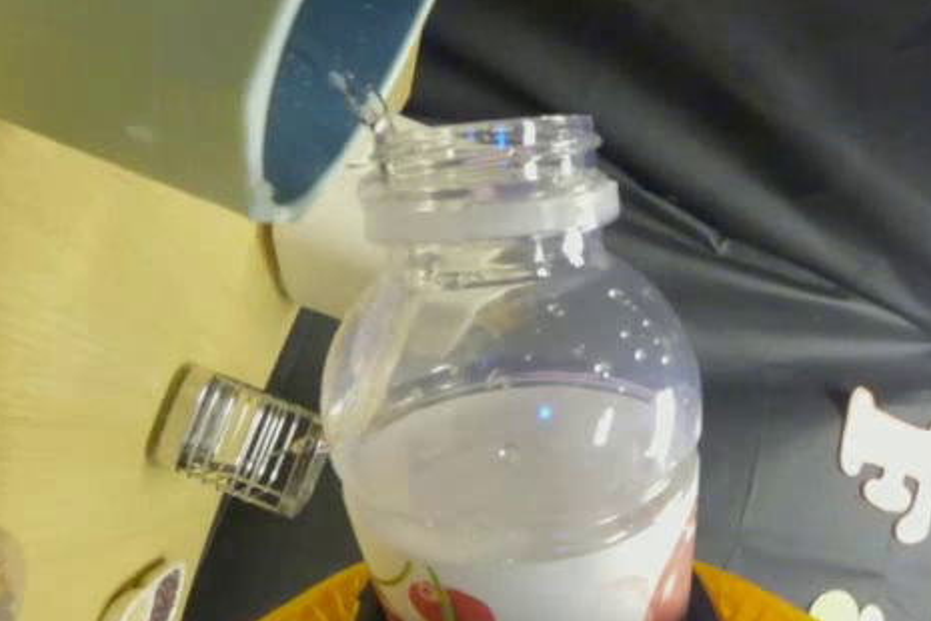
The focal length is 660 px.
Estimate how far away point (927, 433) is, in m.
1.21
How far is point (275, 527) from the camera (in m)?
0.73
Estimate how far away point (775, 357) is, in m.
1.12
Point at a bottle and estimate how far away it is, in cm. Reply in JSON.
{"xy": [513, 403], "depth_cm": 9.1}
